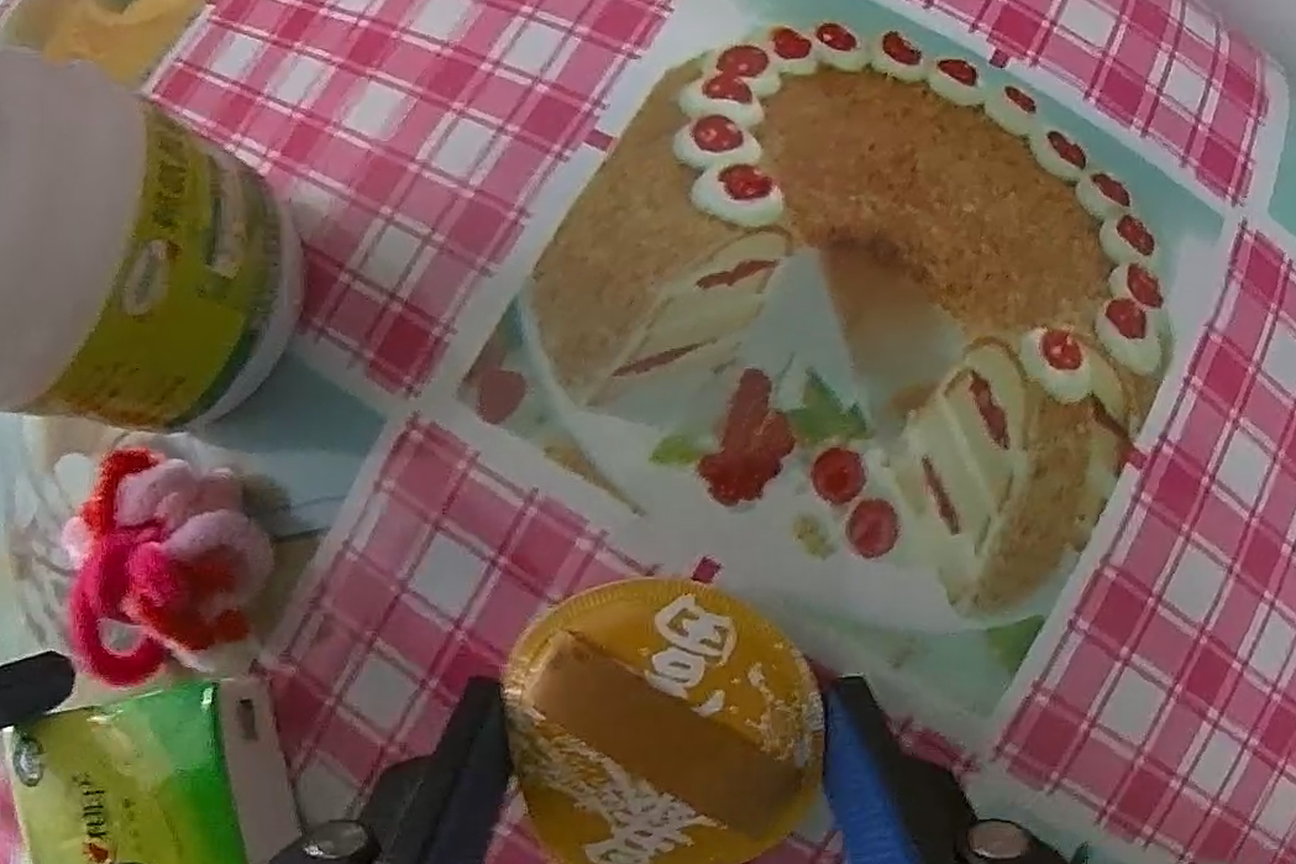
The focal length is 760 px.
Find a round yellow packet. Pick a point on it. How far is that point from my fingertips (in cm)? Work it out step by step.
Where the fingertips would meet: at (665, 705), depth ≈ 12.9 cm
Round yellow packet: at (661, 715), depth ≈ 10.8 cm
Forward = object depth − fingertip depth = 10.8 − 12.9 = -2.1 cm
Right of the fingertips ≈ -0.1 cm
Down from the fingertips ≈ -0.5 cm
Straight-line distance = √(forward² + right² + down²) = √((-2.1)² + (-0.1)² + (-0.5)²) = 2.2 cm
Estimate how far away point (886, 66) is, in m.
0.126
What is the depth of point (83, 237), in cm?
7.6
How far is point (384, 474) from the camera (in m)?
0.134
